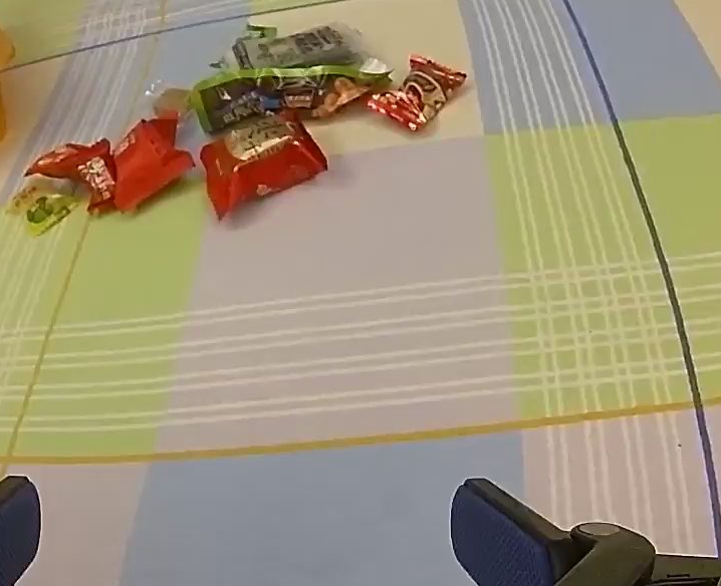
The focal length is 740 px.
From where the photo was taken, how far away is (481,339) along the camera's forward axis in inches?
12.21

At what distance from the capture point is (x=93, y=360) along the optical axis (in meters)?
0.334

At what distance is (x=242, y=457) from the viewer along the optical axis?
0.291 meters

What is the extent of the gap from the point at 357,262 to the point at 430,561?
146 millimetres

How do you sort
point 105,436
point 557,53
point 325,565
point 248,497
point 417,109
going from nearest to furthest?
point 325,565 < point 248,497 < point 105,436 < point 417,109 < point 557,53

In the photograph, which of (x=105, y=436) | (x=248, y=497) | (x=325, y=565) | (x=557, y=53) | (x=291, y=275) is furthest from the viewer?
(x=557, y=53)

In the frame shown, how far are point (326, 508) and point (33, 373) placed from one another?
162mm

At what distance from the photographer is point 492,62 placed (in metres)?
0.434

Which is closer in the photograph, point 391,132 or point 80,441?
point 80,441

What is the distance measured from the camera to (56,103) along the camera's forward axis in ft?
1.604

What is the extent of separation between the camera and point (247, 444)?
0.294 metres

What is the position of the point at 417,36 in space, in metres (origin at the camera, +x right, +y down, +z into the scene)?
(0.040, -0.164, 0.465)

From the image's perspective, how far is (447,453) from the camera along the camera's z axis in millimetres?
279

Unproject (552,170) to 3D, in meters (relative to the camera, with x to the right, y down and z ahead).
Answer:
(0.097, -0.061, 0.367)

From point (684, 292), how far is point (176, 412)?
22.5 centimetres

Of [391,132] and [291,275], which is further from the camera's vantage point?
[391,132]

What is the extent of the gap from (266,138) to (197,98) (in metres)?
0.057

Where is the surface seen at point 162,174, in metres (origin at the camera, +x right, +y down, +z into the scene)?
(-0.105, -0.064, 0.391)

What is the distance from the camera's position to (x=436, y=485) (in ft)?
0.892

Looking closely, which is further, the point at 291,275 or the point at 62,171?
the point at 62,171

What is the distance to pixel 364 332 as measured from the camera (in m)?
0.321

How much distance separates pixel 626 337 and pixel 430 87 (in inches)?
7.19

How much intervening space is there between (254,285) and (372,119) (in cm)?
12.8
